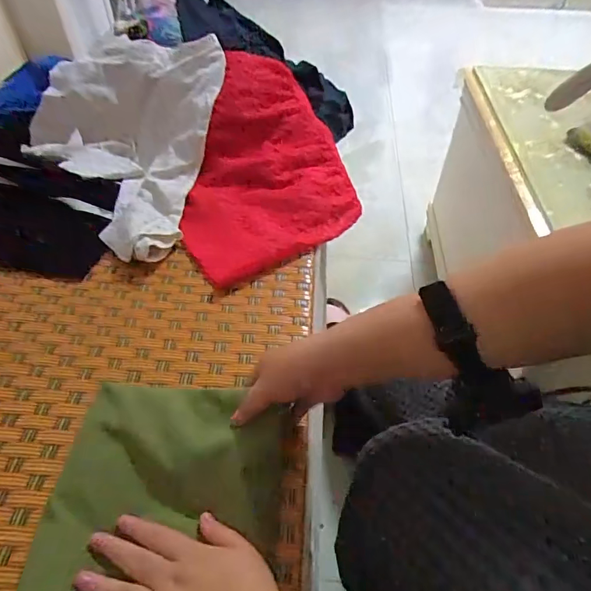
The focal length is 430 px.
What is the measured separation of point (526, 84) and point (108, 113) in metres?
0.83

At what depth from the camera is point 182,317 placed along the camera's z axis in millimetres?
556

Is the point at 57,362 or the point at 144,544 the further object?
the point at 57,362

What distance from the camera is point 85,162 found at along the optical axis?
2.347ft

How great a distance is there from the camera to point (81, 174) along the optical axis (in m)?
0.69

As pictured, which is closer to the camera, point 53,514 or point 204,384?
point 53,514

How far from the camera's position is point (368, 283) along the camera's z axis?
1.36 metres

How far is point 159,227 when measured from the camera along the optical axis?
632 millimetres

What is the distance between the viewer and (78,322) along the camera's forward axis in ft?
1.81

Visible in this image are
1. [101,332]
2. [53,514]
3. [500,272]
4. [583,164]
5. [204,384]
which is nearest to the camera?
[500,272]

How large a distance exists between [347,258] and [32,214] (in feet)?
2.74

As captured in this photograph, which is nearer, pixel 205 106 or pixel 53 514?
pixel 53 514

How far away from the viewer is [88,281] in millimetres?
600

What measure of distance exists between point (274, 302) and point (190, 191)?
26.4 cm

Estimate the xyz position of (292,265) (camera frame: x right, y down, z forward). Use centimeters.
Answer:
(-0.5, -4.3, 61.8)

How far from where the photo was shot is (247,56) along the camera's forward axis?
0.80 m

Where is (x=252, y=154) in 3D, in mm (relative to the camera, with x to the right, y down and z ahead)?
(-73, -241, 745)

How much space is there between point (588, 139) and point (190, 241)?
68.5 cm

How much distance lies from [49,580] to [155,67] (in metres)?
0.76

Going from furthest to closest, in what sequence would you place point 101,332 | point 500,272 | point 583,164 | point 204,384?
point 583,164
point 101,332
point 204,384
point 500,272

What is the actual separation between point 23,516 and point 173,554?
0.517ft

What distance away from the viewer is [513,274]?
1.091ft

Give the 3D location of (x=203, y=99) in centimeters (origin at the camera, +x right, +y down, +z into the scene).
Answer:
(-15.8, -33.5, 74.4)
